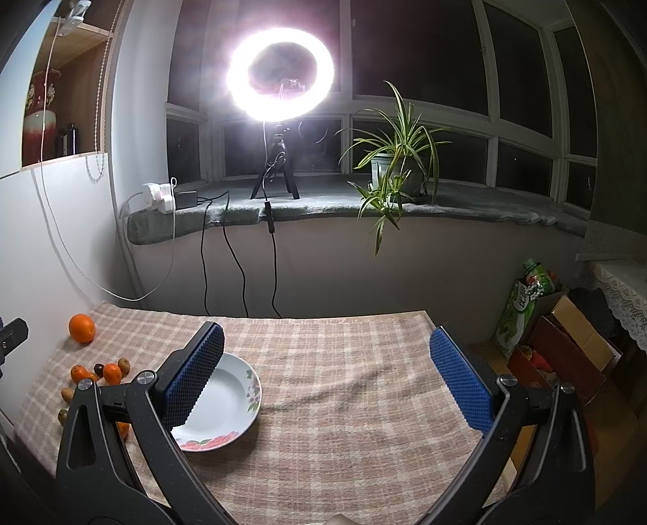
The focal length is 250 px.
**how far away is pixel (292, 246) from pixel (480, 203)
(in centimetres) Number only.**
56.7

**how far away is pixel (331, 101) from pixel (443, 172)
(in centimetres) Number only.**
72.1

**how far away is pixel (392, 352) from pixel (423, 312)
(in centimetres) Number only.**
14.6

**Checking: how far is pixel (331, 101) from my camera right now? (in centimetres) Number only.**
108.0

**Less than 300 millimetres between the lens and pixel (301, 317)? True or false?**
false

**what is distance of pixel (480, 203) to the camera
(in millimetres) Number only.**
638

